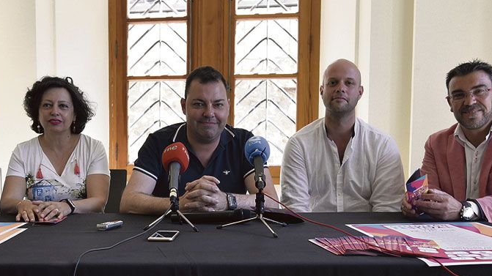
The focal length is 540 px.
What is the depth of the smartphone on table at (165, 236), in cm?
138.3
